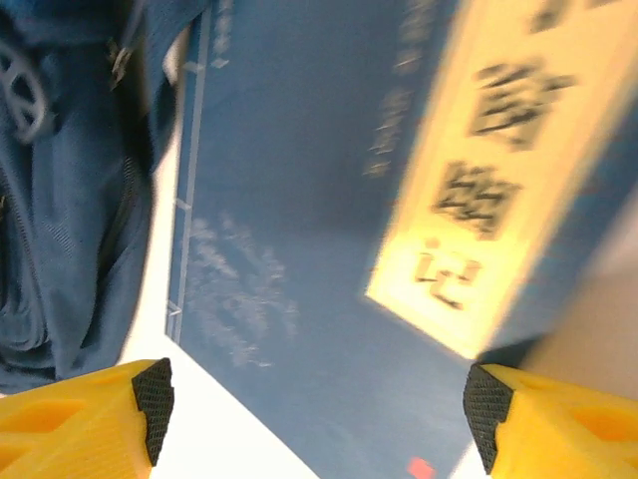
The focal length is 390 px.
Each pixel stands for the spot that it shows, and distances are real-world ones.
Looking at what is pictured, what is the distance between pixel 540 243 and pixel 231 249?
100 millimetres

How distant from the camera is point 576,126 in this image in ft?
0.229

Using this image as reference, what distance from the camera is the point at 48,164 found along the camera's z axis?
0.443 ft

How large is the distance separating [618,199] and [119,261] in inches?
7.08

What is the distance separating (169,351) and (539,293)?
16.9 centimetres

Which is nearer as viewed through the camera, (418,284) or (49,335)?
(418,284)

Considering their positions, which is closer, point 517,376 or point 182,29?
point 517,376

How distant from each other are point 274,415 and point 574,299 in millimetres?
117

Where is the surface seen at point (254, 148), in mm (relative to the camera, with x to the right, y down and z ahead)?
(-20, -29, 124)

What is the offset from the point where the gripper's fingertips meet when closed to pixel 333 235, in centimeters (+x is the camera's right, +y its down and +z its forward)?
(0.3, -3.5, 1.9)

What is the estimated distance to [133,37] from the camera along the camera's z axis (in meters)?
0.135

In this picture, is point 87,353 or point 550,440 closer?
point 550,440

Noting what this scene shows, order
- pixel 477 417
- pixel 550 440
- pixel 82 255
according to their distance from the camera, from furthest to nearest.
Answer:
pixel 82 255 → pixel 477 417 → pixel 550 440

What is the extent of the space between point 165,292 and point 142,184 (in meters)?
0.052

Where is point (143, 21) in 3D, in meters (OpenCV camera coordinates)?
(-0.059, -0.074, 0.132)

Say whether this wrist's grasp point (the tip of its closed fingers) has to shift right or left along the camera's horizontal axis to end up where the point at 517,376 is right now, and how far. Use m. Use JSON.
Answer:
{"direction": "right", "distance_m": 0.040}

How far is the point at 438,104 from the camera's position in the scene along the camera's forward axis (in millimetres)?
84

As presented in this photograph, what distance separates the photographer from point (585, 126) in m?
0.069

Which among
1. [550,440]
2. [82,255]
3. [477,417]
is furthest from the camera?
[82,255]

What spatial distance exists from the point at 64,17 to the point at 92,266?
3.77 inches

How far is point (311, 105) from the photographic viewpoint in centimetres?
10.6

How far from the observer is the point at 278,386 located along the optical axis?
0.148 meters

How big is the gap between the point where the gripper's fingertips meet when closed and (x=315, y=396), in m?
0.048

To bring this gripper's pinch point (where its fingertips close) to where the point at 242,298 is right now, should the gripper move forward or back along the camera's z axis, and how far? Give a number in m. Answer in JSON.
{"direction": "forward", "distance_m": 0.053}

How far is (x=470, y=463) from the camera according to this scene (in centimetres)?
10.4

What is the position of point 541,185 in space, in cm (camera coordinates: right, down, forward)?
(4.4, -1.1, 7.6)

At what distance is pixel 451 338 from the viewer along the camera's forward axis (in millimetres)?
97
